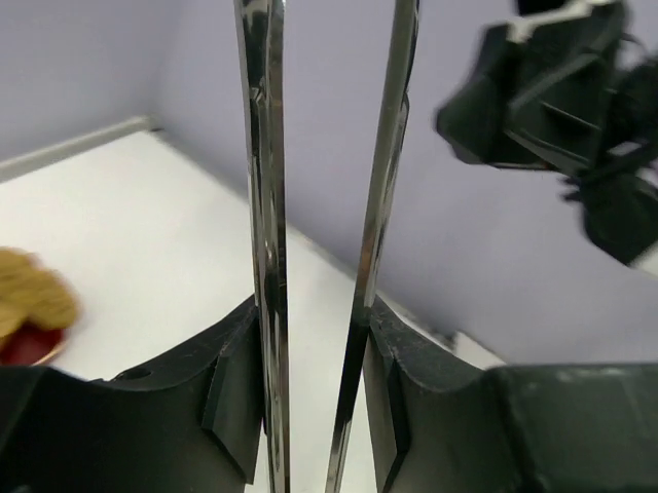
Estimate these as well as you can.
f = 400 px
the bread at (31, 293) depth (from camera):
38.8 centimeters
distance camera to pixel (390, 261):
76.6 centimeters
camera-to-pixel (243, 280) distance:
60.4 centimeters
